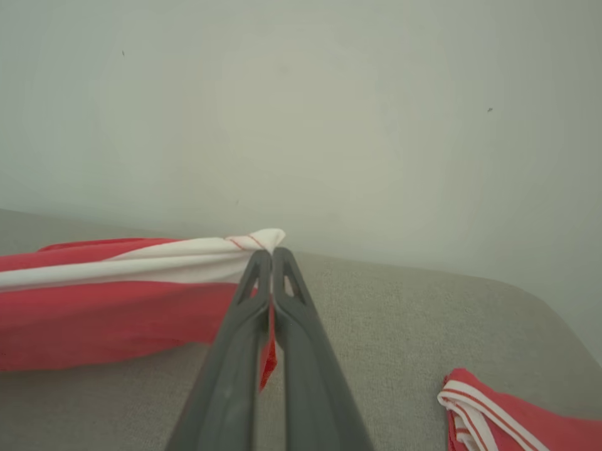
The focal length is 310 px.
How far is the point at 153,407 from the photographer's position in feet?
0.746

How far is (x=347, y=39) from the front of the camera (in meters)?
0.467

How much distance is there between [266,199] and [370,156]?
0.659 feet

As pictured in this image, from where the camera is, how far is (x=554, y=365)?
31.4cm

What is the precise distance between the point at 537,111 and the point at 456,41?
0.160 m

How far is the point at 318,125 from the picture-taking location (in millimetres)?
521

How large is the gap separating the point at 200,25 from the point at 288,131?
0.204 metres

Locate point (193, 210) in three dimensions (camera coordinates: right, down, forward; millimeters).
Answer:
(-218, -32, 616)

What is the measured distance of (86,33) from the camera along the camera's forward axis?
0.502 meters

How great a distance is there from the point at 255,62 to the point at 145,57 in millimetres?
186

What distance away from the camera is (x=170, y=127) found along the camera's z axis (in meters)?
0.551

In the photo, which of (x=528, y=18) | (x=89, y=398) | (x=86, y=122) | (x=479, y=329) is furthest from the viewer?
(x=86, y=122)

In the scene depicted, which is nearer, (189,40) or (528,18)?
(528,18)

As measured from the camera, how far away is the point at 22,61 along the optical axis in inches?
20.91

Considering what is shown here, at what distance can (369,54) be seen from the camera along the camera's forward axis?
47.0cm

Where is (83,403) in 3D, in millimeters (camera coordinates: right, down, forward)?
(-174, 143, 223)

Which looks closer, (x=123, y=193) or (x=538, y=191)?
(x=538, y=191)

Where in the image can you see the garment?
[69, 300]
